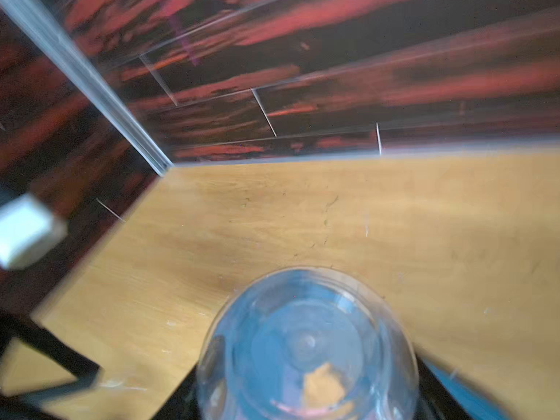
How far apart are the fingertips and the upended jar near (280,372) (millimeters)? 23 mm, roughly.
